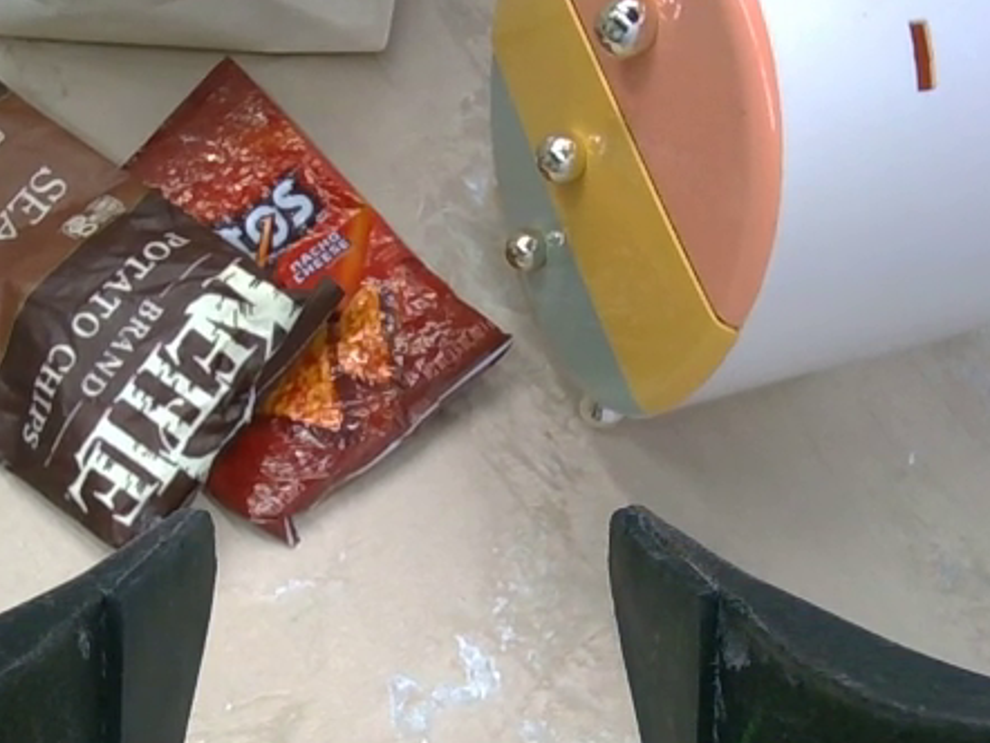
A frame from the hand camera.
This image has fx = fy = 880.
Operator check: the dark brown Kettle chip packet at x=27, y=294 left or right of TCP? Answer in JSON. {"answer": "left"}
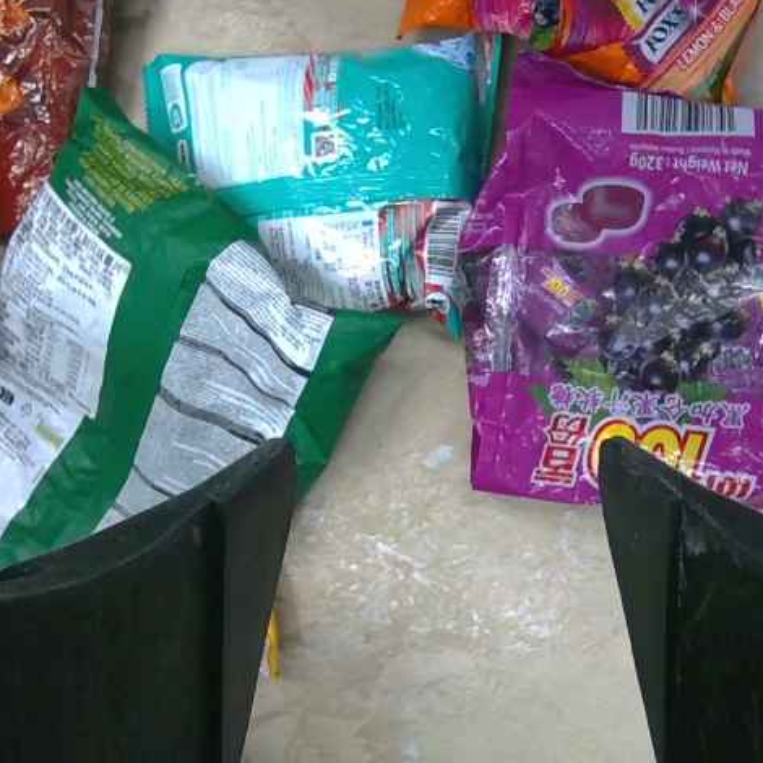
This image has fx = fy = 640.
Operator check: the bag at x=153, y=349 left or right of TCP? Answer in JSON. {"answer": "left"}
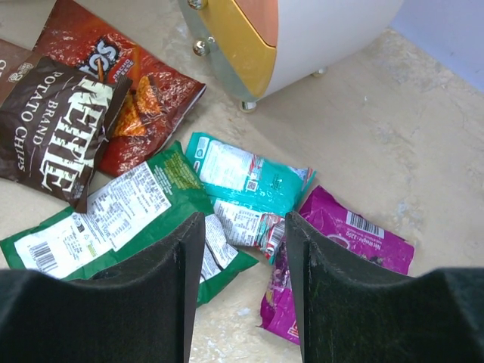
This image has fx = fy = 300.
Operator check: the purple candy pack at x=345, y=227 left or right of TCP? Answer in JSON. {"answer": "right"}
